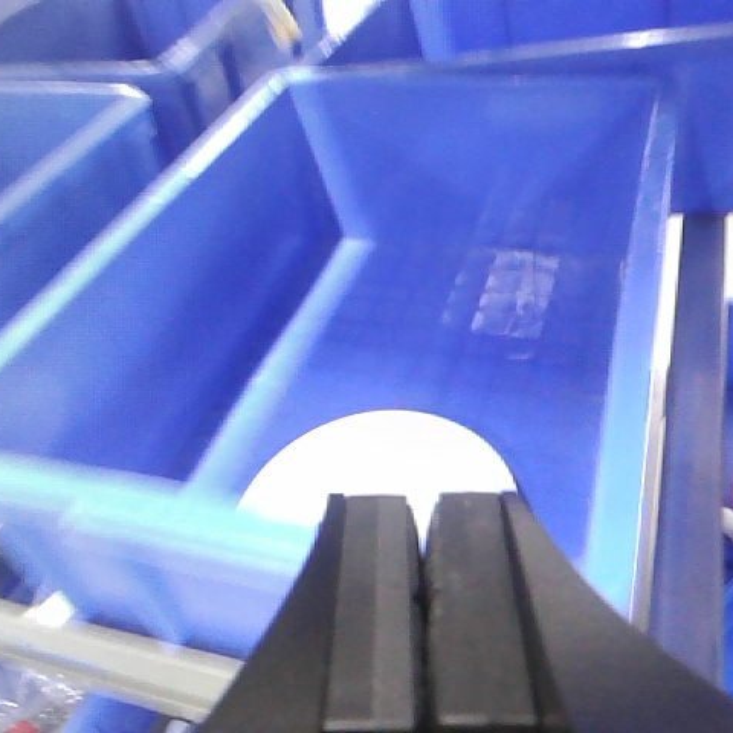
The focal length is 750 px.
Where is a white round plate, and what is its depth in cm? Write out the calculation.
Position in the image: (373, 455)
Edges: (268, 459), (513, 481)
Size in the image = √((513 − 268)² + (481 − 459)²) = 246 px
True size ≈ 17.6 cm
Distance from the camera = focal length × true size ÷ size in the image = 750 × 17.6 ÷ 246 = 53.7 cm
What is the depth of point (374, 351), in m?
0.656
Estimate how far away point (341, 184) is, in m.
0.751
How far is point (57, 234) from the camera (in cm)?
60.6
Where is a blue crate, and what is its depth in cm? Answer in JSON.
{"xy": [435, 261], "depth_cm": 76.0}
